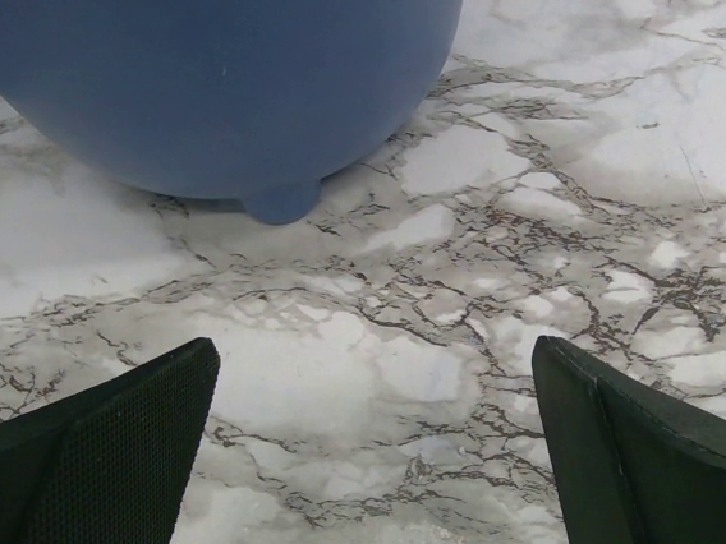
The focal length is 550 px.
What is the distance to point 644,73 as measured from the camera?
26.9 centimetres

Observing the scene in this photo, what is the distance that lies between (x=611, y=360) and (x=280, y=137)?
0.474 feet

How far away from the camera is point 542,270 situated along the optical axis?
8.63 inches

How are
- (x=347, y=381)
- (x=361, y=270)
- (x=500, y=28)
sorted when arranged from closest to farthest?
(x=347, y=381) < (x=361, y=270) < (x=500, y=28)

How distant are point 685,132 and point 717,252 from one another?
0.218 ft

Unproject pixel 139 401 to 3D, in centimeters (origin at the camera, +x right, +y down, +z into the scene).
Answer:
(-4.2, 2.5, 10.8)

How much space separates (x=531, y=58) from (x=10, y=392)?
28.2 cm

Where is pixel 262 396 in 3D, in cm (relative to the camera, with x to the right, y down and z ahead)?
(-3.7, 4.6, 20.7)

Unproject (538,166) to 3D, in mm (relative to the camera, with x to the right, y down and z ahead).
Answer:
(80, -48, 247)

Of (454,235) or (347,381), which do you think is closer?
(347,381)

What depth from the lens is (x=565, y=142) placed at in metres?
0.253

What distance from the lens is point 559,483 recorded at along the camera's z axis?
4.98 inches

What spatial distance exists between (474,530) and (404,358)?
0.064 metres

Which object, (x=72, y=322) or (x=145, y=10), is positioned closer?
(x=145, y=10)

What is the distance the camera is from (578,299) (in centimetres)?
21.0

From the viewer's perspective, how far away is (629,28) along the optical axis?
0.945 ft

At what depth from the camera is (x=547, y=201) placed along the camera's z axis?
0.776 feet

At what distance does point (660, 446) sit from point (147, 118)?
0.174 metres

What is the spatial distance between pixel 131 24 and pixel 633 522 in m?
0.165

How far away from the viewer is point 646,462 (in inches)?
3.20

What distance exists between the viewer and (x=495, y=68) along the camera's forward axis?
284 millimetres

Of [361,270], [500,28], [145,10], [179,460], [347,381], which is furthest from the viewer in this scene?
[500,28]

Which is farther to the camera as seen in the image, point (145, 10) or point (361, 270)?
point (361, 270)
